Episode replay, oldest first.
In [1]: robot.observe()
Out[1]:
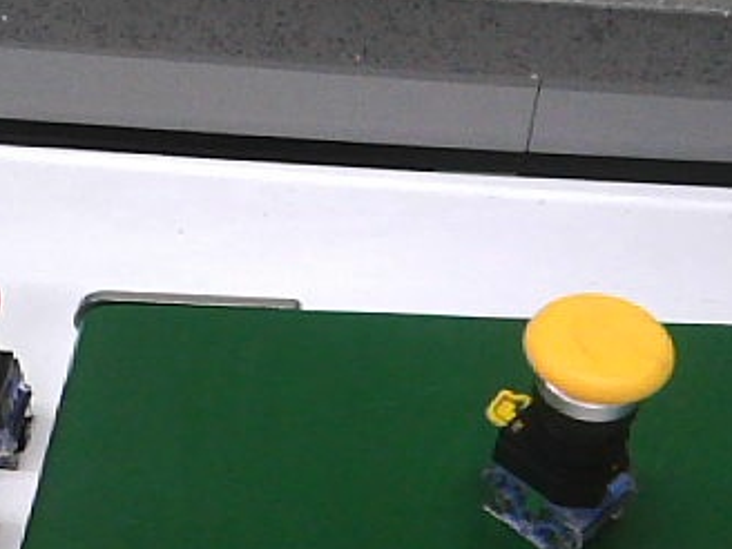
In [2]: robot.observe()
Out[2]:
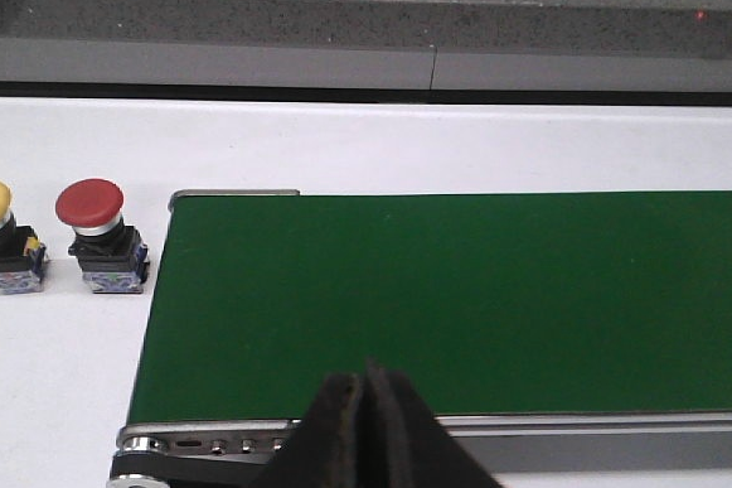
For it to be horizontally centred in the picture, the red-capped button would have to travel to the right.
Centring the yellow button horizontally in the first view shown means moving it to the left.
